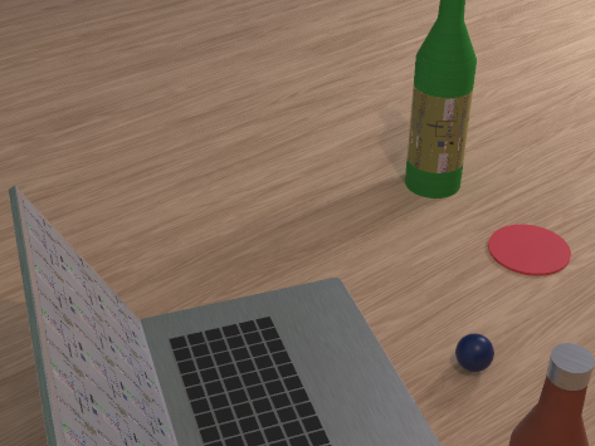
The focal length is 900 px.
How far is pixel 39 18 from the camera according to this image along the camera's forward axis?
167.0 cm

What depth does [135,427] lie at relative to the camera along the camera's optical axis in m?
0.752

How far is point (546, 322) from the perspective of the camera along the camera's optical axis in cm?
99.4

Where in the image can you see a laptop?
(232, 425)

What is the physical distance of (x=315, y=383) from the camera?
0.901 meters

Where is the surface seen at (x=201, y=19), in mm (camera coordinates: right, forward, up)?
(-176, 1673, 376)

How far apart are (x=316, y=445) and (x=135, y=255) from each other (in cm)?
37.3

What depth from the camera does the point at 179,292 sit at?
3.397ft

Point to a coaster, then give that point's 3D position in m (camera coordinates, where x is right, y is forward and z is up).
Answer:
[528, 250], at (0.284, 1.095, -0.034)

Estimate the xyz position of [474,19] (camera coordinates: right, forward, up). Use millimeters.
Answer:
(334, 1688, 384)

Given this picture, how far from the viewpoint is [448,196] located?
1198mm

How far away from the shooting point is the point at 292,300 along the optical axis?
100.5 centimetres

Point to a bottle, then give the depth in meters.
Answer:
[442, 96], 1.107 meters

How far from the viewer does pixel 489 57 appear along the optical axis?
1554mm

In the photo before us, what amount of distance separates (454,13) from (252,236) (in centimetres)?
36.6
